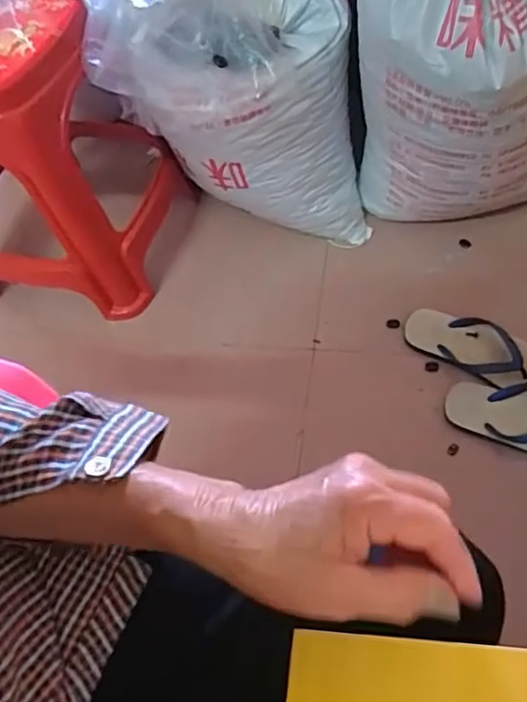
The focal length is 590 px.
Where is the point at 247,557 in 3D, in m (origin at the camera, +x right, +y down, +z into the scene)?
(-0.006, 0.098, 0.300)

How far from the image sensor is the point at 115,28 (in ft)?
2.62

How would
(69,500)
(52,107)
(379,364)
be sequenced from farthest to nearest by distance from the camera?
(379,364)
(52,107)
(69,500)

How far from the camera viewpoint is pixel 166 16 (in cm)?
84.4

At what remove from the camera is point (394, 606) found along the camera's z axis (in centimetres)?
30.0

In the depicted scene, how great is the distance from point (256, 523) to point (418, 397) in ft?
2.12

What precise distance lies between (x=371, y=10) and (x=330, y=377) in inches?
21.53

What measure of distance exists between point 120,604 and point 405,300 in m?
0.71

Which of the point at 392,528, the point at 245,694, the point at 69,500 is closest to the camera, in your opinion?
the point at 392,528

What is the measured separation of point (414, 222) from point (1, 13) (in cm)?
71.1

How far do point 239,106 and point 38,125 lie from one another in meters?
0.27

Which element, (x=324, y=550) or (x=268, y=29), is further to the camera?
(x=268, y=29)

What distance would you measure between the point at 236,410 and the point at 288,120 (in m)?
0.45

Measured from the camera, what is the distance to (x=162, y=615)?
0.44 meters

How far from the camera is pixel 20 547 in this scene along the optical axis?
0.41 m

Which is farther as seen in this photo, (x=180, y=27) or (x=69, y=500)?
(x=180, y=27)

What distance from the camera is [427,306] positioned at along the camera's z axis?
0.98 meters

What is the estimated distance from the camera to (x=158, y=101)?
0.89 m

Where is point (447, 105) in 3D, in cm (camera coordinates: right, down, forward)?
(25.6, -34.2, 77.3)

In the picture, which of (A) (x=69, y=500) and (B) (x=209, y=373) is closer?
(A) (x=69, y=500)

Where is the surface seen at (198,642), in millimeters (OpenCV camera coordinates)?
(-41, 197, 437)

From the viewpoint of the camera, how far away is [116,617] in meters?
0.41

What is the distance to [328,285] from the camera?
3.374 ft
